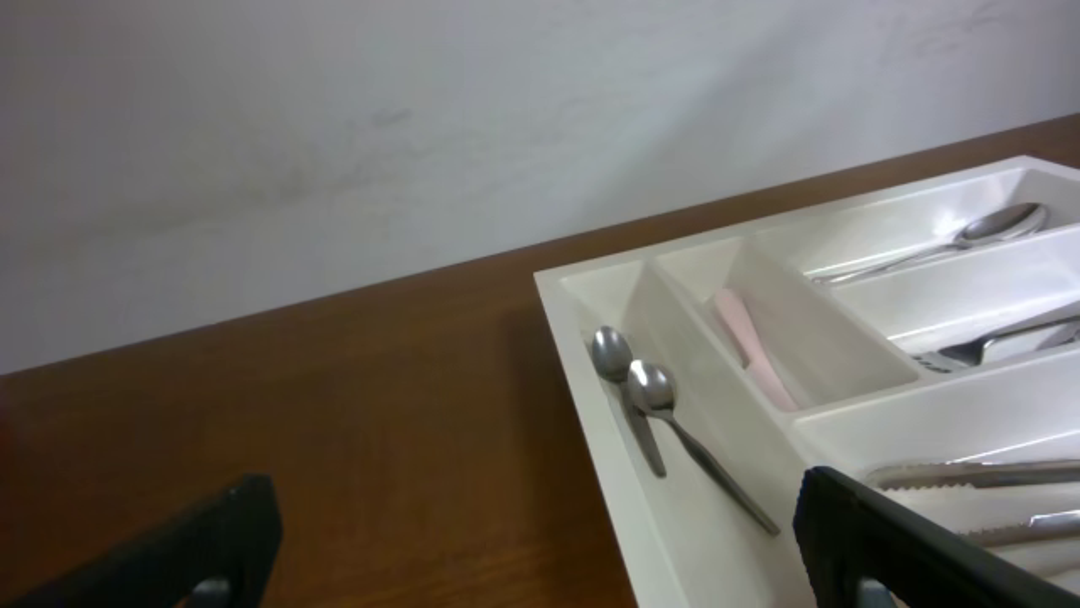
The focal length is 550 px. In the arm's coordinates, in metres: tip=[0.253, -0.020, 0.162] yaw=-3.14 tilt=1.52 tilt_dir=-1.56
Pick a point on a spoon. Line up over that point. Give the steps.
Spoon: pixel (650, 385)
Going straight down, the gripper lands: below the image
Gap right in the image ≈ 0.043 m
Gap up in the image ≈ 0.216 m
Image right, in the arm's axes = (cos(yaw), sin(yaw)) = (cos(-3.14), sin(-3.14)) = (-1.000, -0.002)
Image up, in the arm's axes = (-sin(yaw), cos(yaw)) = (0.002, -1.000)
Move = gap right * image right + gap up * image up = 0.043 * (-1.000, -0.002) + 0.216 * (0.002, -1.000) = (-0.043, -0.216) m
New position = tip + move = (0.253, -0.020) + (-0.043, -0.216) = (0.210, -0.236) m
Length of the move = sqrt((-0.043)^2 + (-0.216)^2) = 0.220 m
Lined up to begin with (within 0.02 m)? 0.220 >= 0.02, so no
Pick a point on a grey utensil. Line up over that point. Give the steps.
Grey utensil: pixel (610, 352)
Going straight down, the gripper lands: below the image
Gap right in the image ≈ 0.022 m
Gap up in the image ≈ 0.261 m
Image right, in the arm's axes = (cos(yaw), sin(yaw)) = (cos(-3.14), sin(-3.14)) = (-1.000, -0.002)
Image up, in the arm's axes = (-sin(yaw), cos(yaw)) = (0.002, -1.000)
Move = gap right * image right + gap up * image up = 0.022 * (-1.000, -0.002) + 0.261 * (0.002, -1.000) = (-0.021, -0.261) m
New position = tip + move = (0.253, -0.020) + (-0.021, -0.261) = (0.232, -0.281) m
Length of the move = sqrt((-0.021)^2 + (-0.261)^2) = 0.262 m
Lined up to begin with (within 0.02 m)? 0.262 >= 0.02, so no
